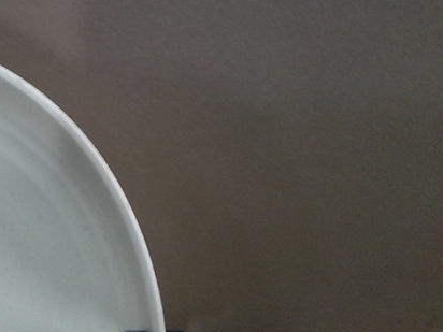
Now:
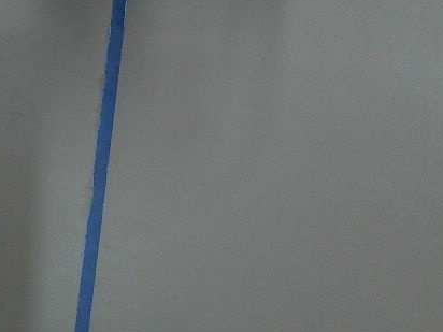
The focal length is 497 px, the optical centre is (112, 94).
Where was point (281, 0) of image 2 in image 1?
out of view
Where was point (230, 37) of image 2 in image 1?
out of view
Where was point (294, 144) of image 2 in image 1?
out of view
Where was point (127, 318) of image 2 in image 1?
out of view
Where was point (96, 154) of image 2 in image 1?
out of view
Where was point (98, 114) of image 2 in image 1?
out of view
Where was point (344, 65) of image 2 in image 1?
out of view
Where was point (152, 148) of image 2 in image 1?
out of view
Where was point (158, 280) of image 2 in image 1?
out of view
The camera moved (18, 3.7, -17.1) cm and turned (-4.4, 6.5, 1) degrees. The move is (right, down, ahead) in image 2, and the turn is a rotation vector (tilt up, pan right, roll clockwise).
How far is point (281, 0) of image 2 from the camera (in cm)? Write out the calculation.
Match in image 1: out of view, so can't triangulate
Estimated depth ≈ 33.9 cm
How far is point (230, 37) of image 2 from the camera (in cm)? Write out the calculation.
Match in image 1: out of view, so can't triangulate
Estimated depth ≈ 34.1 cm
